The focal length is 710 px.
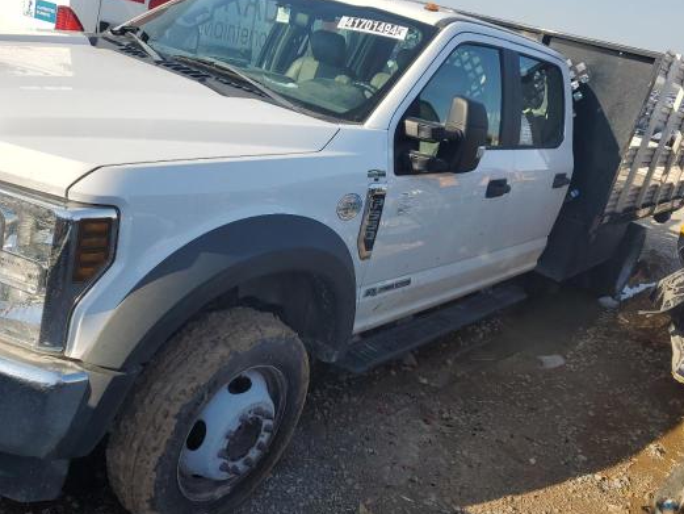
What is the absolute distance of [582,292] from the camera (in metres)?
6.66

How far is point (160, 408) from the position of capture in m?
2.32

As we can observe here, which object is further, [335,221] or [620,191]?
[620,191]

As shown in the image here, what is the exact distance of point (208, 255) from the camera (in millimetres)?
2258

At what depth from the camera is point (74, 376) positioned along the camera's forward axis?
2.04m

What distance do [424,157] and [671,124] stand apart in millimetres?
3447

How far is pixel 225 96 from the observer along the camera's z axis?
285 cm

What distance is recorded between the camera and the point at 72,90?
245 centimetres

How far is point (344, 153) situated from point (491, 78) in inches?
57.3

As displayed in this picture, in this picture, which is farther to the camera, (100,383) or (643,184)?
(643,184)

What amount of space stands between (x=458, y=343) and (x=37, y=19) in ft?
17.9

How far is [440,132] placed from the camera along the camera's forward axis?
10.00ft

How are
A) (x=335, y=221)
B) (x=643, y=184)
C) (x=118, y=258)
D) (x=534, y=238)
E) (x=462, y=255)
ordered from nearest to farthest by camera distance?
(x=118, y=258) < (x=335, y=221) < (x=462, y=255) < (x=534, y=238) < (x=643, y=184)

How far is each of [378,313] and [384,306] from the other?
0.04m

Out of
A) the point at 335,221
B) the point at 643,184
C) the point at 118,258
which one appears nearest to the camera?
the point at 118,258

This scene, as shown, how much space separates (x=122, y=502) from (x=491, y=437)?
213cm

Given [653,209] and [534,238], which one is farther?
[653,209]

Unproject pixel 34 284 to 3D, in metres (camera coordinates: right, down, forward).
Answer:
(-0.86, 0.08, 1.99)

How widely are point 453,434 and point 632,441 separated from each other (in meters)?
1.19

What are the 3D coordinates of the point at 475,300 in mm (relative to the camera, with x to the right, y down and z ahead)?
(903, 292, 4812)

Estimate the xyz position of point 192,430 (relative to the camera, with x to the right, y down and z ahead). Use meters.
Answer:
(-0.54, 0.62, 2.57)

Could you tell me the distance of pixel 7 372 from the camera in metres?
1.98

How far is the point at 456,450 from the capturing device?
3.68 m
